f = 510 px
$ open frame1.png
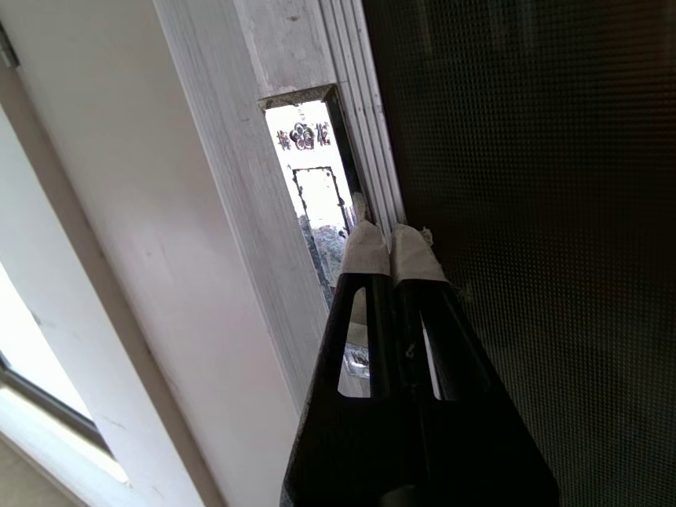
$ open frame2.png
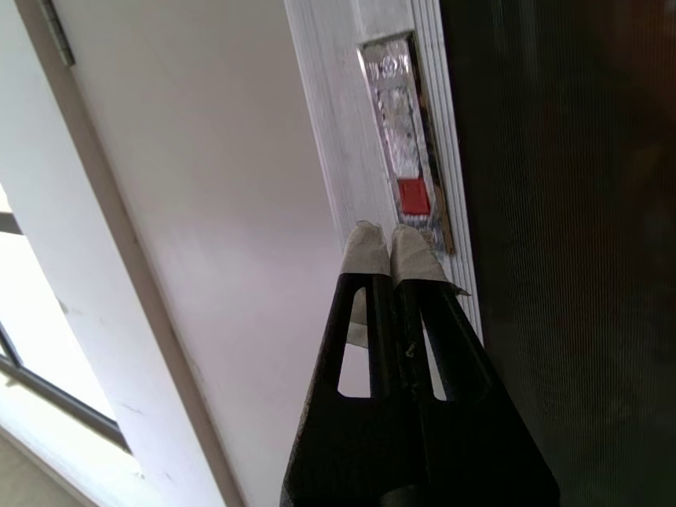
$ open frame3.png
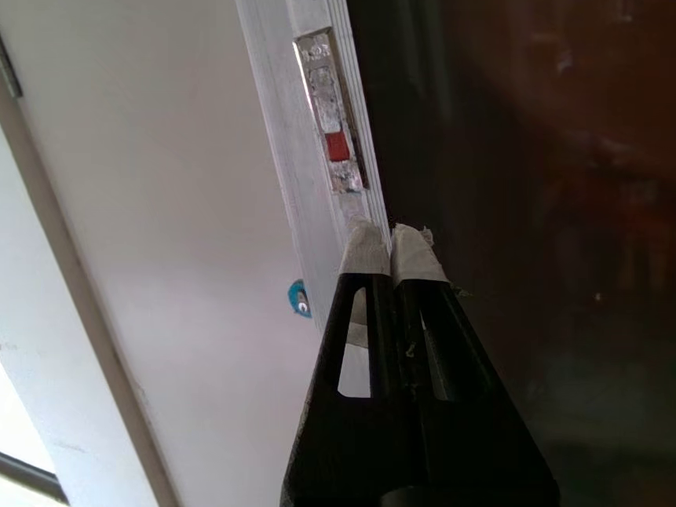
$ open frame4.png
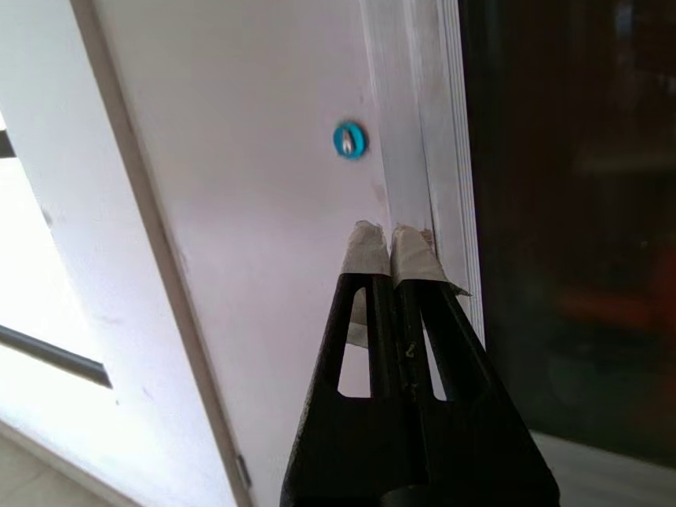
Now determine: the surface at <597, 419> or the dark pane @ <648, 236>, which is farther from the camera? The surface at <597, 419>
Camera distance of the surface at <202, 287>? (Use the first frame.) About 23.5 in
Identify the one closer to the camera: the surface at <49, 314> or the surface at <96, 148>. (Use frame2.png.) The surface at <96, 148>
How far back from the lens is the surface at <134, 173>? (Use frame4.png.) About 36.3 in
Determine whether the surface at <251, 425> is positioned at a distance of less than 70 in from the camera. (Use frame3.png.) Yep
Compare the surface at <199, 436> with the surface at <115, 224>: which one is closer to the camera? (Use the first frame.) The surface at <115, 224>
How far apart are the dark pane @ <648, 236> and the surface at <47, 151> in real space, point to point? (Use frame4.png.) About 42.6 in
